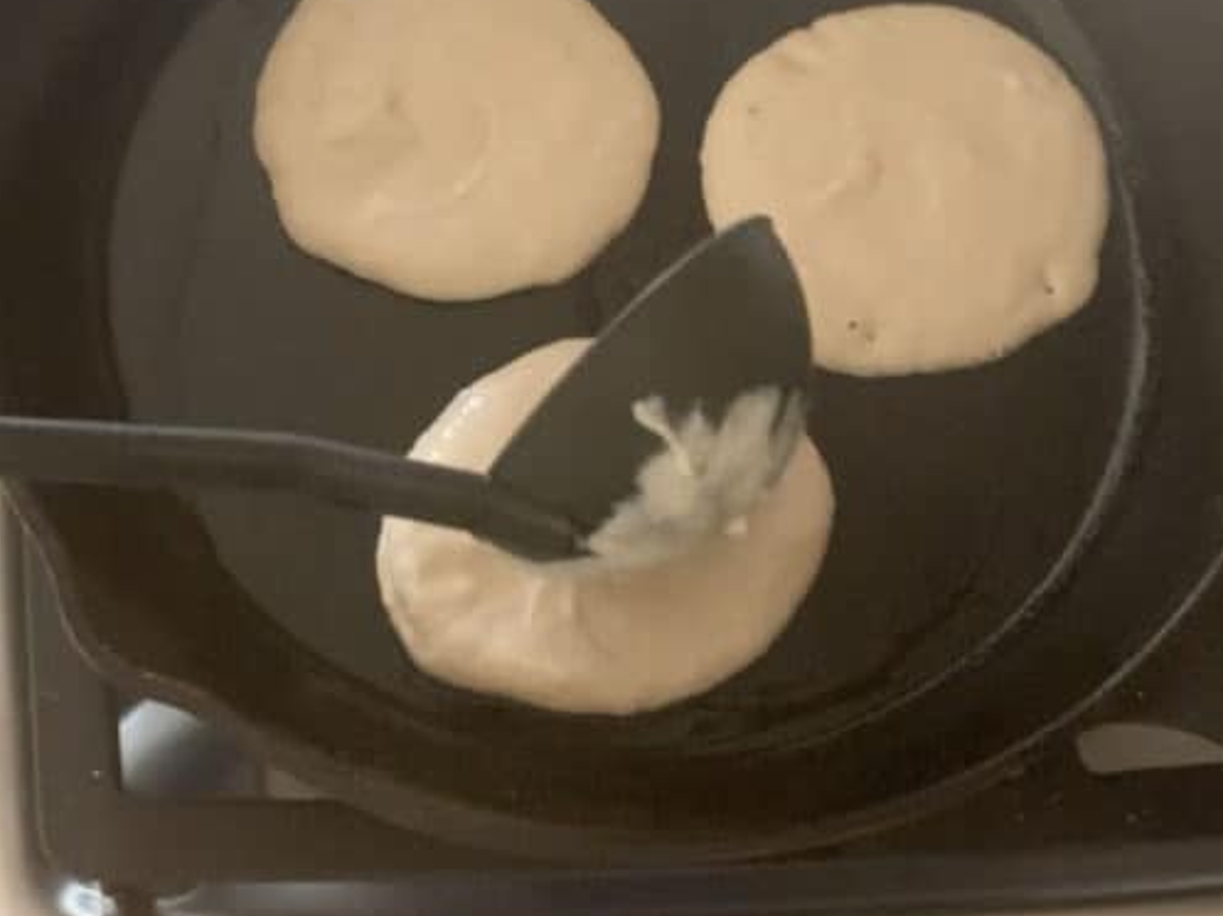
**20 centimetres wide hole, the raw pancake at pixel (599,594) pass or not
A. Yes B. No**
A

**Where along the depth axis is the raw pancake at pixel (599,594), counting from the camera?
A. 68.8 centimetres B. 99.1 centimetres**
A

